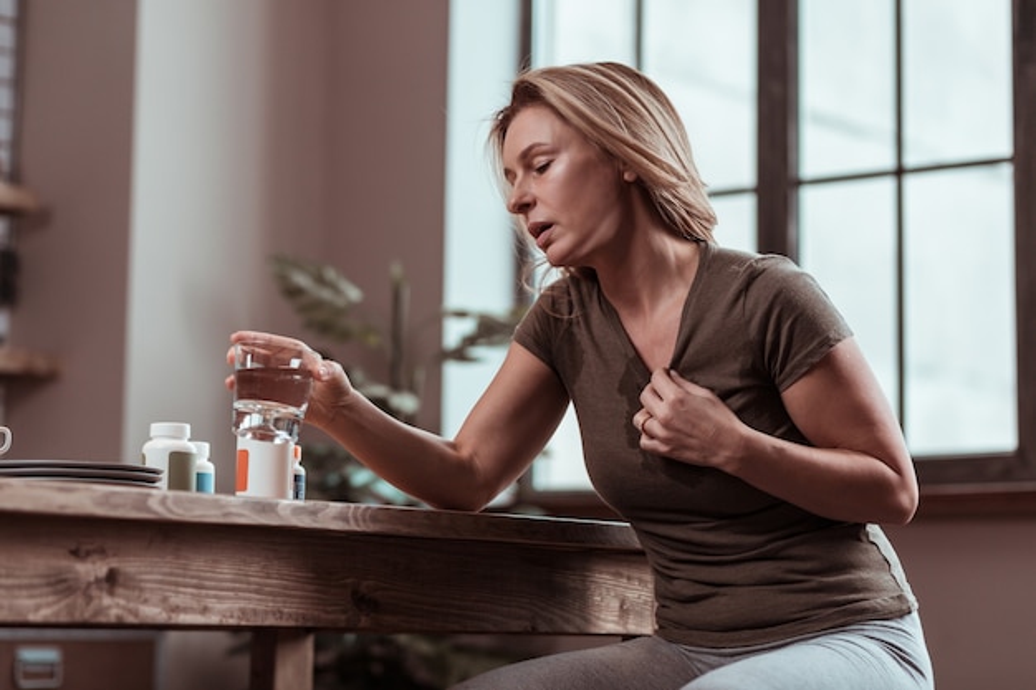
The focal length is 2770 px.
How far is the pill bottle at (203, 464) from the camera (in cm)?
257.4
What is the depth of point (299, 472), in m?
2.644
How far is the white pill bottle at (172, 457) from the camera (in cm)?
254.7
